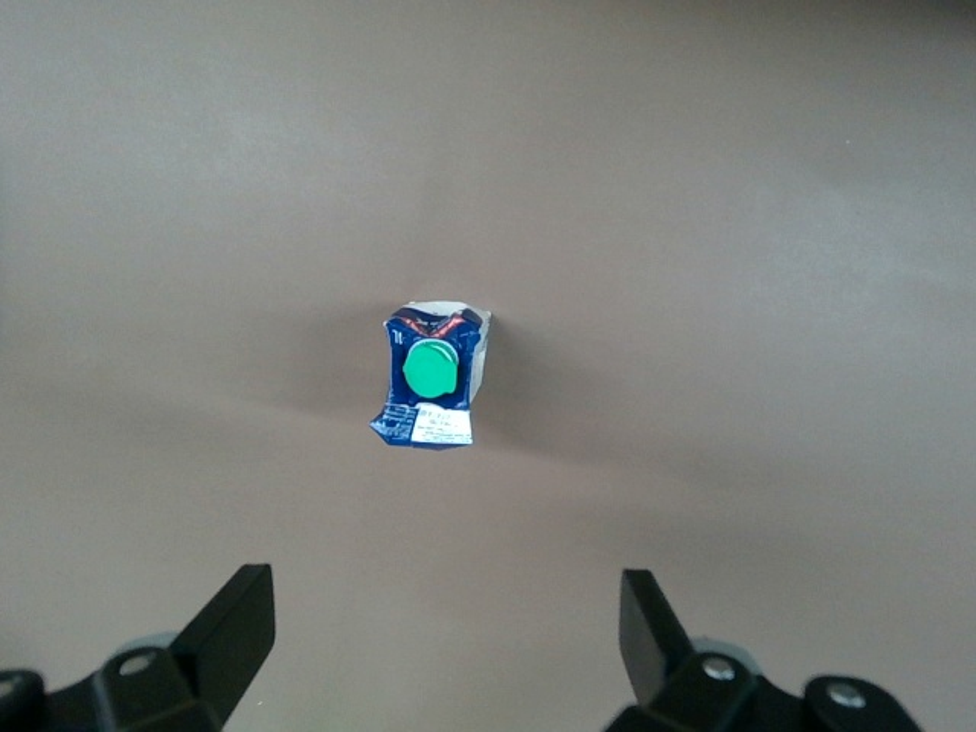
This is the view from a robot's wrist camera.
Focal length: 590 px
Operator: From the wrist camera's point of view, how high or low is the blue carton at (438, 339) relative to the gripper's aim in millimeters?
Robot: Aligning the fingers with the blue carton, as seen in the wrist camera, takes a vertical move of 55 mm up.
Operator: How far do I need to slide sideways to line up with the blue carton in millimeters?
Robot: The arm's lateral step to align the jaws with the blue carton is 19 mm left.
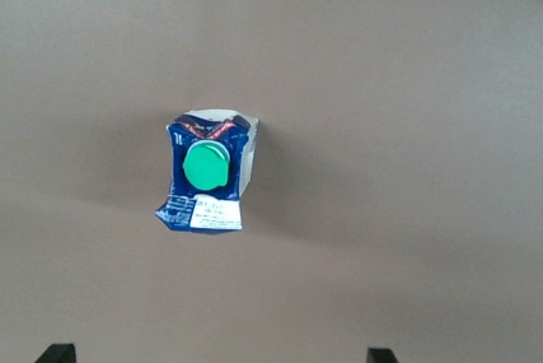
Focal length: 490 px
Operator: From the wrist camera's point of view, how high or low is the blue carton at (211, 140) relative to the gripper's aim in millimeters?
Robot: Aligning the fingers with the blue carton, as seen in the wrist camera, takes a vertical move of 66 mm up.
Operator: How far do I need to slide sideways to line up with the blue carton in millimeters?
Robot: The arm's lateral step to align the jaws with the blue carton is 20 mm left.
